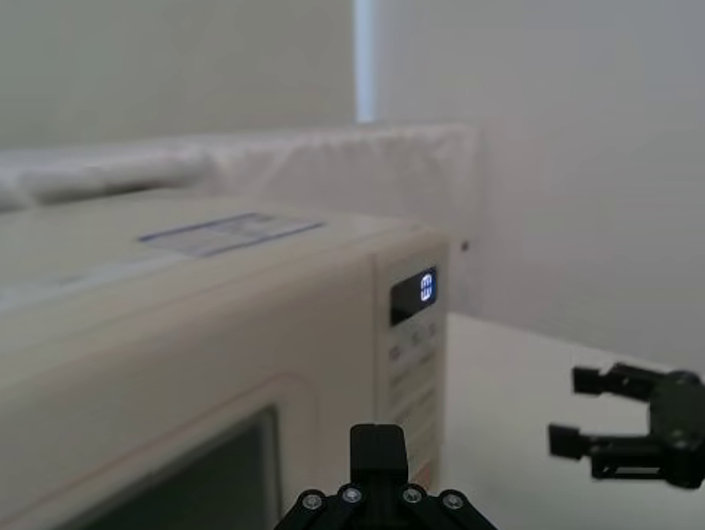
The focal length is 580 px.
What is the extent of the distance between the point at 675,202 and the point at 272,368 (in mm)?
724

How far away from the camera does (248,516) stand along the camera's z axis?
24.9 cm

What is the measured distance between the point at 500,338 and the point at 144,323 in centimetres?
70.3

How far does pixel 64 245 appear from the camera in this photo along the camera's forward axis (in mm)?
308

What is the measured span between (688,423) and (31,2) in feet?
2.055

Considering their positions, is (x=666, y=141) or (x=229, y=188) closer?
(x=229, y=188)

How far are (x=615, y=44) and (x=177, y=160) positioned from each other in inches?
23.84

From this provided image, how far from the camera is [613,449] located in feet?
1.014

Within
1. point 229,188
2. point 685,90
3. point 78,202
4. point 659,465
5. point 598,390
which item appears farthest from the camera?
point 685,90

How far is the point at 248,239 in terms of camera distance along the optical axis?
1.047ft

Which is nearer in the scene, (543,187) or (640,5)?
(640,5)

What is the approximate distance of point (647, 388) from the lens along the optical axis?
36.3 cm

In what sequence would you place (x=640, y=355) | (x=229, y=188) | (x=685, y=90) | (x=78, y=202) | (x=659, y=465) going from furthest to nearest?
(x=640, y=355) → (x=685, y=90) → (x=229, y=188) → (x=78, y=202) → (x=659, y=465)

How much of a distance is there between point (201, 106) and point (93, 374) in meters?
0.586

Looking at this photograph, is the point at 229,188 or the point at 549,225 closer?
the point at 229,188

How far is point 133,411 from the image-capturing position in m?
0.189

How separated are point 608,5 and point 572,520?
64.7 cm

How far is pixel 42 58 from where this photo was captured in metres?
0.541

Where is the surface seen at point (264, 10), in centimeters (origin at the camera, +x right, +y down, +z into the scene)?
(-12.0, -34.6, 76.1)

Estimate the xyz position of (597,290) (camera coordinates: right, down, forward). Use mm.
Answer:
(366, 37, 866)

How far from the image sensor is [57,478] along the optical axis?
0.563 ft

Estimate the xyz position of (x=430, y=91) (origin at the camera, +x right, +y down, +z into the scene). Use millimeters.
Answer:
(128, -284, 931)

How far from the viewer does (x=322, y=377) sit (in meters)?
0.271
